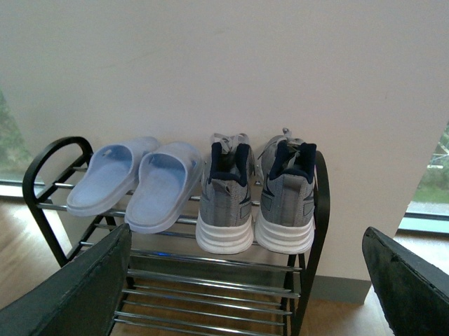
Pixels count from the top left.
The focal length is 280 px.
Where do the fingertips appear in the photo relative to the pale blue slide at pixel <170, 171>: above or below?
Below.
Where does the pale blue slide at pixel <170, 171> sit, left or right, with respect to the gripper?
Left.
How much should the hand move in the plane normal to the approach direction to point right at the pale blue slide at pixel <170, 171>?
Left: 104mm / down: 176mm.
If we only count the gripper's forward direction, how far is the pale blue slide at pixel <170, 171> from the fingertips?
349mm.
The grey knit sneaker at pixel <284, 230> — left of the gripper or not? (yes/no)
No.
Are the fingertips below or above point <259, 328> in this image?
Above.
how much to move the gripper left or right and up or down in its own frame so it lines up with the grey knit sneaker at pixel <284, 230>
Right: 70mm / down: 182mm.
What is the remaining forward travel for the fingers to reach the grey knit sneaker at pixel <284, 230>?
204mm.
